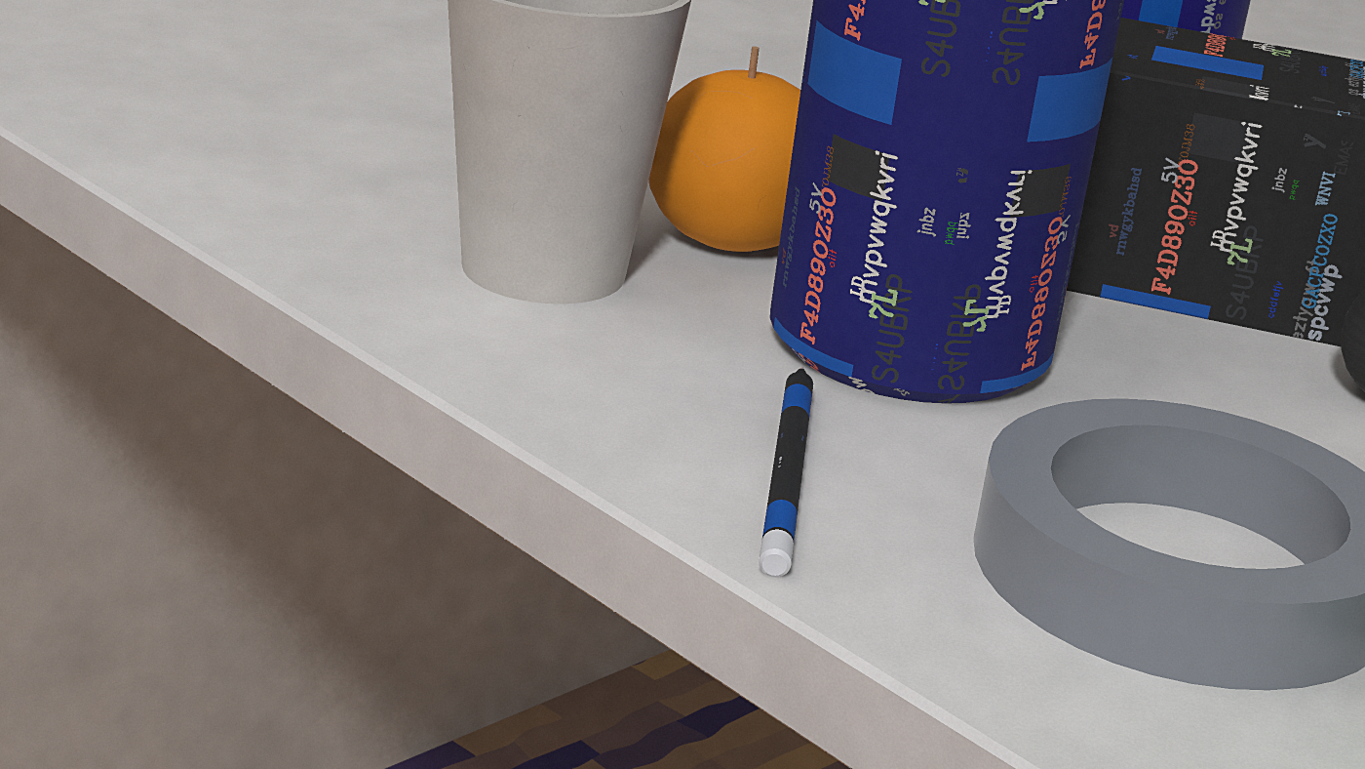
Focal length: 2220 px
<question>distance from camera to the pen at (x=787, y=476)? [inches]</question>
<answer>around 23.0 inches</answer>
<question>i need the depth for the spot at pixel (x=96, y=282)
[inches]</question>
<answer>around 46.9 inches</answer>
<question>How far back from the lens is the spot at pixel (x=823, y=189)? [inches]</question>
<answer>around 25.2 inches</answer>
<question>depth from camera for the spot at pixel (x=1291, y=220)
[inches]</question>
<answer>around 28.2 inches</answer>
<question>Which is closest to the camera between the spot at pixel (x=353, y=524) and the spot at pixel (x=632, y=30)?</question>
<answer>the spot at pixel (x=632, y=30)</answer>
<question>How far does the camera sit from the spot at pixel (x=1302, y=253)? [inches]</question>
<answer>around 28.4 inches</answer>
<question>Camera distance of the spot at pixel (x=838, y=661)? [inches]</question>
<answer>around 20.7 inches</answer>
